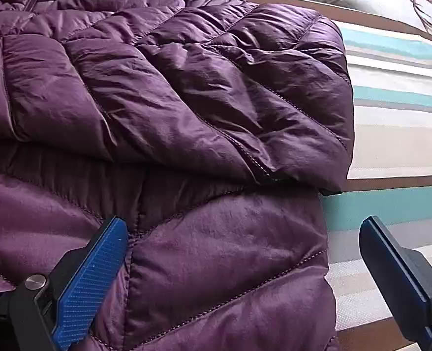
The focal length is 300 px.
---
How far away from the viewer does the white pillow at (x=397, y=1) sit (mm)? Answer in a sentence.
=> The distance from the camera to the white pillow at (x=397, y=1) is 519 mm.
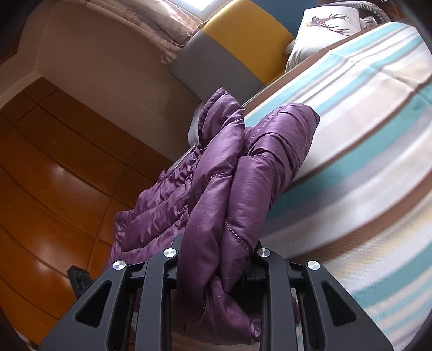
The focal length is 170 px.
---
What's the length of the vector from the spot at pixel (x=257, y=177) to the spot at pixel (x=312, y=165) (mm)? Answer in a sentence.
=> The actual distance between the spot at pixel (x=257, y=177) and the spot at pixel (x=312, y=165) is close to 129 mm.
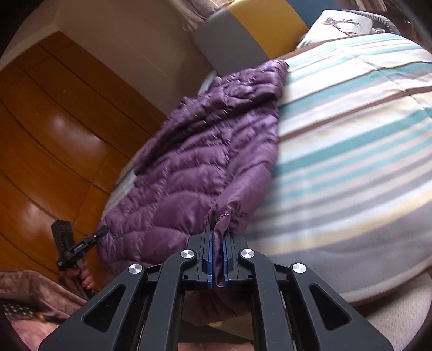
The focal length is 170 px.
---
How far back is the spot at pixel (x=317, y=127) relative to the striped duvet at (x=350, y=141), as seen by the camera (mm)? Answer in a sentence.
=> From the viewpoint, the spot at pixel (x=317, y=127) is farther than the striped duvet at (x=350, y=141) by approximately 43 mm.
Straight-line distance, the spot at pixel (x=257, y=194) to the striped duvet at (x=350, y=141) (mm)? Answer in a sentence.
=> A straight line from the spot at pixel (x=257, y=194) to the striped duvet at (x=350, y=141) would be 137 mm long.
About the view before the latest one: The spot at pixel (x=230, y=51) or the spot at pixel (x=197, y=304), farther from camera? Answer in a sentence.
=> When the spot at pixel (x=230, y=51) and the spot at pixel (x=197, y=304) are compared by camera distance, the farther is the spot at pixel (x=230, y=51).
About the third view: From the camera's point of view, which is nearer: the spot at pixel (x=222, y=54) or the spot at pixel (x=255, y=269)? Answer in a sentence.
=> Of the spot at pixel (x=222, y=54) and the spot at pixel (x=255, y=269), nearest the camera position is the spot at pixel (x=255, y=269).
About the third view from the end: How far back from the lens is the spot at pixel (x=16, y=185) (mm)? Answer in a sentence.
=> The spot at pixel (x=16, y=185) lies at roughly 113 mm from the camera.
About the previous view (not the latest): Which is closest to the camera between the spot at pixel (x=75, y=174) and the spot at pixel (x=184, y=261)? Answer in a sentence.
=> Looking at the spot at pixel (x=75, y=174) and the spot at pixel (x=184, y=261), what sits nearer the lens is the spot at pixel (x=184, y=261).
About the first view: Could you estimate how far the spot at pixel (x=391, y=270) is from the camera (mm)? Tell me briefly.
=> The spot at pixel (x=391, y=270) sits 82 mm from the camera.
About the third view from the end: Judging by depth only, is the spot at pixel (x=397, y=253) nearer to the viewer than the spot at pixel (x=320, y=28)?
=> yes
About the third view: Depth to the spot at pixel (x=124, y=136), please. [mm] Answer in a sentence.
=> The scene depth at the spot at pixel (x=124, y=136) is 1297 mm.
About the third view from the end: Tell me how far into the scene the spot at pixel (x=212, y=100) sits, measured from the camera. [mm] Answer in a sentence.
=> Looking through the camera, the spot at pixel (x=212, y=100) is about 145 mm away.
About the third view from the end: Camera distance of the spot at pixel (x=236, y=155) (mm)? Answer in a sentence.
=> The spot at pixel (x=236, y=155) is at a depth of 130 mm.
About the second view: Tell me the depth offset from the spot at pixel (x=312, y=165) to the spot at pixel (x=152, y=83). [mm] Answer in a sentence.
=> From the camera, the spot at pixel (x=152, y=83) is more distant than the spot at pixel (x=312, y=165) by 1017 mm.
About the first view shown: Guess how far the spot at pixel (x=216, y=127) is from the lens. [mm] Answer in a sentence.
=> Relative to the camera, the spot at pixel (x=216, y=127) sits at a depth of 139 mm.
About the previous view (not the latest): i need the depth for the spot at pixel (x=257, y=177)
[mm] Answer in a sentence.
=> In camera coordinates, the spot at pixel (x=257, y=177) has a depth of 83 mm.
